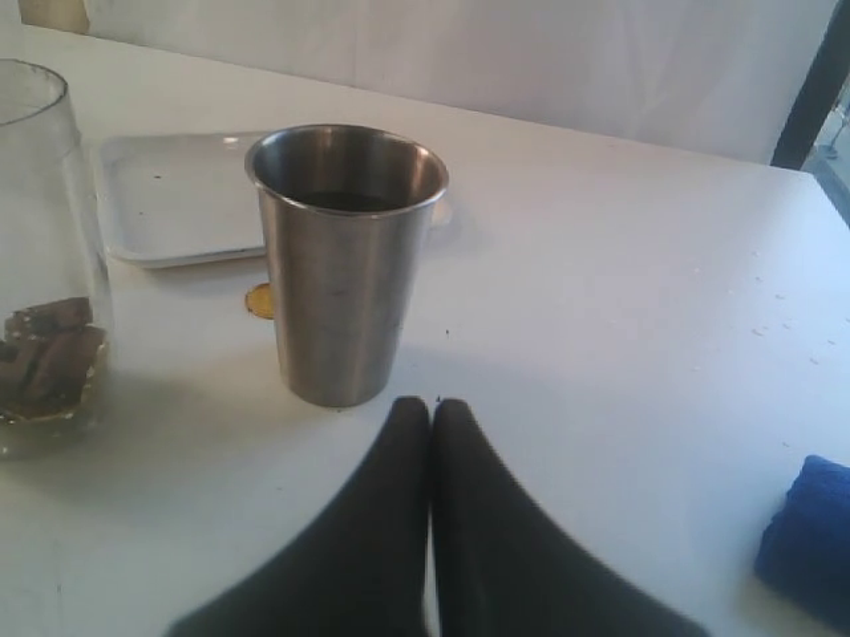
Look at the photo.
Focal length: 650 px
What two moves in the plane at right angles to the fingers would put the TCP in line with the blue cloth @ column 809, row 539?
16.1 cm to the right; 12.0 cm down.
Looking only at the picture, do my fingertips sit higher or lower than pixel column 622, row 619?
Higher.
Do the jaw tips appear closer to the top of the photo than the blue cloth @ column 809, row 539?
Yes.
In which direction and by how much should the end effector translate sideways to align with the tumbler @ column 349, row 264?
3.0 cm to the left.
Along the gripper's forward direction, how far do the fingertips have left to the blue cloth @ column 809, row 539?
11.9 cm.
